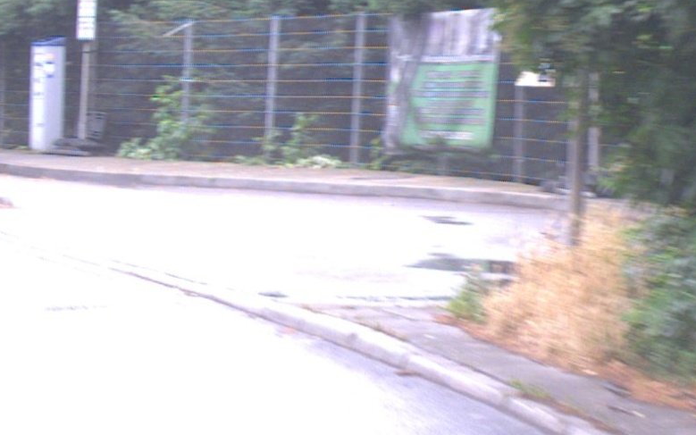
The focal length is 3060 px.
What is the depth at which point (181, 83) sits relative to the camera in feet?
146

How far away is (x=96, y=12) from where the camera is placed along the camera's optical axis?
44888 millimetres

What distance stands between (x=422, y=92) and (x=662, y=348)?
922 inches

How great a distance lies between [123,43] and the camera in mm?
45111

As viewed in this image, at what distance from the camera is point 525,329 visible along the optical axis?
14.7m

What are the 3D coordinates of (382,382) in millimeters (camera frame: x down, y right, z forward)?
(734, 158, 13743)

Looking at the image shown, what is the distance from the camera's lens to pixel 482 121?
1349 inches

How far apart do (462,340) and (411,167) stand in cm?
2175

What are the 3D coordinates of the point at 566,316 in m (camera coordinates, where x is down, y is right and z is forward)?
(0.46, 1.03, 14.41)

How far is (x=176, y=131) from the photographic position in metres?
44.8

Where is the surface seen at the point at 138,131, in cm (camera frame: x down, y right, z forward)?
(-127, -313, 4577)

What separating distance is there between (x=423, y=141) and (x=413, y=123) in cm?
652

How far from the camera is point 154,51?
44.5 m

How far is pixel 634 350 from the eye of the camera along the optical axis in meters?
13.3

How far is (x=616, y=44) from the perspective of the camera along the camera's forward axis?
12854mm

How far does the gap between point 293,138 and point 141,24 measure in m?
6.72

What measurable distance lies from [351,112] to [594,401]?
28502 mm
